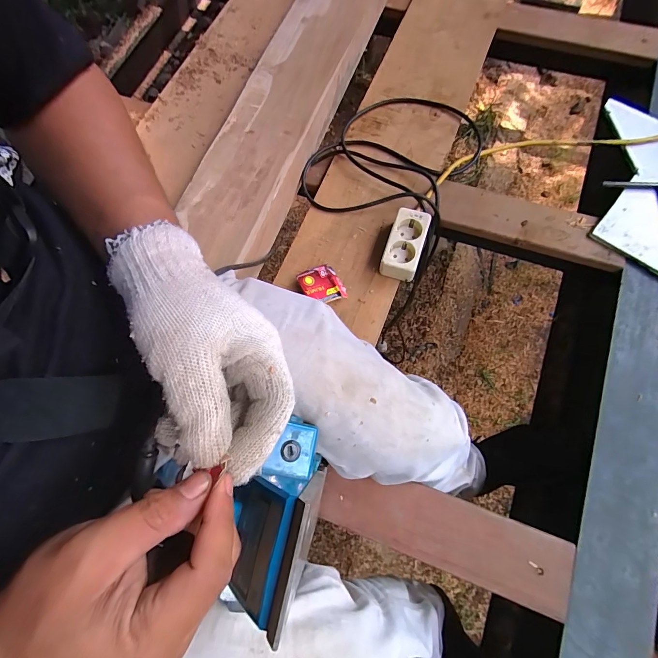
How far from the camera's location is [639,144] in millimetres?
636

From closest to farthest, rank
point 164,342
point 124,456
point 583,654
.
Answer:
point 164,342 < point 124,456 < point 583,654

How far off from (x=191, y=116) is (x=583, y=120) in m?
2.381

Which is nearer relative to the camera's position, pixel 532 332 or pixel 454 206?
pixel 454 206

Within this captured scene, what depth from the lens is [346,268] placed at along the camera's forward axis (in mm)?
578

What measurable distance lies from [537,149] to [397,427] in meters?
2.191

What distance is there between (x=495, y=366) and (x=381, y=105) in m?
1.163

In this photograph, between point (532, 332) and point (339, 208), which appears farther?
point (532, 332)

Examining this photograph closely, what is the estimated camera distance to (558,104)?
208.3 centimetres

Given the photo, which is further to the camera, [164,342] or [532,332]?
[532,332]

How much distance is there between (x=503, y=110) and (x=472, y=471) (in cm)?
215.8

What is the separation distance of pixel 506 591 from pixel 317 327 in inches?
16.37

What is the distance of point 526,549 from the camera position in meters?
0.456

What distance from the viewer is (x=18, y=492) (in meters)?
0.204

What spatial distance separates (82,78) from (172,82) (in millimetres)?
585

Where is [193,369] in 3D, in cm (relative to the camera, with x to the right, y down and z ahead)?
(-7.2, 2.1, 18.7)

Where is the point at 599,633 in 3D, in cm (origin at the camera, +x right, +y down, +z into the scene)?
(32.7, 36.8, 42.5)

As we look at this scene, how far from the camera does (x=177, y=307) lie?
198mm

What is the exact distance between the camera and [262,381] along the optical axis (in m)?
0.206

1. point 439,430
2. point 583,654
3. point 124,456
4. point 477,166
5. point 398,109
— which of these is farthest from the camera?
point 477,166

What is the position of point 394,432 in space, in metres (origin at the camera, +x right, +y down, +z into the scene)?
(0.064, 0.102, 0.345)

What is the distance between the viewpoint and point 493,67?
84.41 inches

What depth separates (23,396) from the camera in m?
0.191
